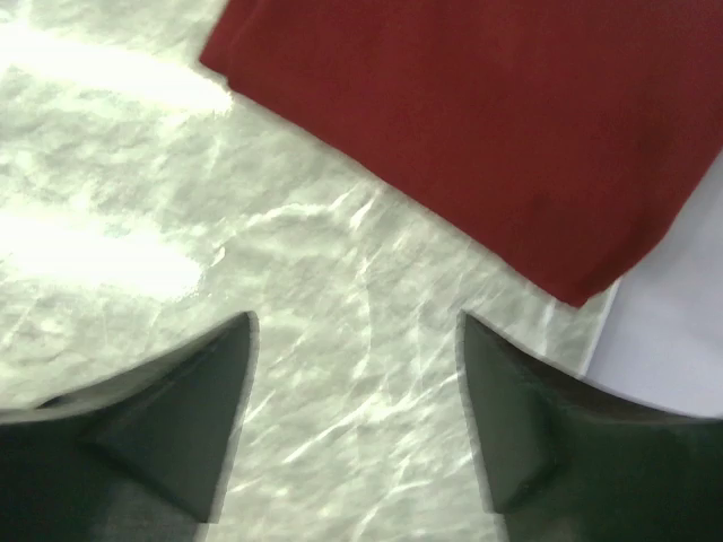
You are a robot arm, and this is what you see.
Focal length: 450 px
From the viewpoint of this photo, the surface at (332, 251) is 28.5 centimeters away.
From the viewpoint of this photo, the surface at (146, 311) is 28.6 centimeters away.
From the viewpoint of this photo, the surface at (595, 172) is 25.5 centimeters away.
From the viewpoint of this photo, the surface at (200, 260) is 28.1 centimeters away.
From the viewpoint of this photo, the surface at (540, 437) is 7.8 centimeters away.
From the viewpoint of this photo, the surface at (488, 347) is 11.3 centimeters away.
